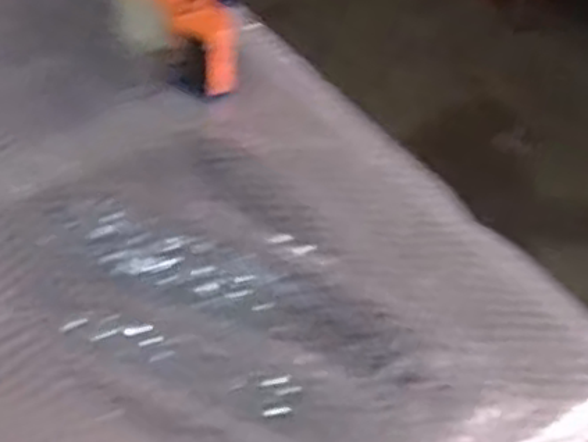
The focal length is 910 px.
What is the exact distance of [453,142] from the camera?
229.4 cm

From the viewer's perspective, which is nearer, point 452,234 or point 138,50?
point 452,234

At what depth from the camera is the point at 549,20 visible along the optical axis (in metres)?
2.69

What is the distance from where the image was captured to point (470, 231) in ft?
2.07

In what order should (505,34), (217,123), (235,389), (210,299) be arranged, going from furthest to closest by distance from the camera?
(505,34), (217,123), (210,299), (235,389)

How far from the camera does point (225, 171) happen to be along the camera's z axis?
64.7 centimetres

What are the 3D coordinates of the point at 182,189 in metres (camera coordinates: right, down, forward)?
(-0.078, -0.022, 0.629)

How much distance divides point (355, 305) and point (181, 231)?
0.12 m

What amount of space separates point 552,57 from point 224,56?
7.207ft

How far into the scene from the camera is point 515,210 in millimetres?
2333

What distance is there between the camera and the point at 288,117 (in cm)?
73.4

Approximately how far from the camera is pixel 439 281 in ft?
1.94

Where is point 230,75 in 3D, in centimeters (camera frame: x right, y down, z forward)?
(-5.1, -11.5, 71.5)

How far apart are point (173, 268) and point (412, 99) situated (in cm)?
174.6

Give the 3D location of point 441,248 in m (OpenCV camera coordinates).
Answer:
(0.097, 0.018, 0.614)

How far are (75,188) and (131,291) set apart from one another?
105 millimetres

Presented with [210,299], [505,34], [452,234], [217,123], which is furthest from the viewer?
[505,34]

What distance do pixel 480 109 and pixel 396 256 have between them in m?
1.74

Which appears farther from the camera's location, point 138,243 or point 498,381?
point 138,243

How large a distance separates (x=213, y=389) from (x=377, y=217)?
0.19 metres

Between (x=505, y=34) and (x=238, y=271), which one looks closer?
(x=238, y=271)

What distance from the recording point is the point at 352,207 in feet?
2.08

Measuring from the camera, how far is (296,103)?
751mm
